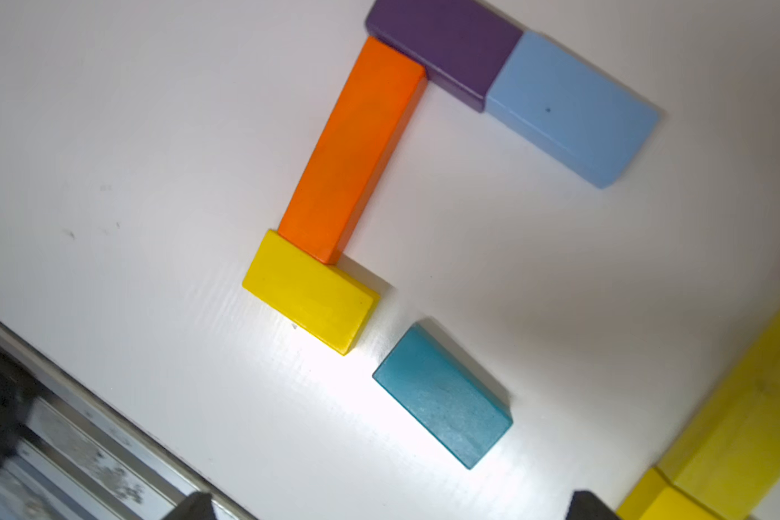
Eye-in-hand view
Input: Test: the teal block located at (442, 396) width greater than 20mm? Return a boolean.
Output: True
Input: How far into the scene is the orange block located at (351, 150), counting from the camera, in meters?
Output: I'd say 0.167m.
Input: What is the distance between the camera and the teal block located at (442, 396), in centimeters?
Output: 16.8cm.
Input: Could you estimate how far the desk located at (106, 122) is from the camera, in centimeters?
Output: Depth: 20.0cm.
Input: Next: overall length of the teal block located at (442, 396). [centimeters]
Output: 5.9cm or so.
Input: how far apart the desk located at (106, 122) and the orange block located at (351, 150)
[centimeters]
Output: approx 14.1cm
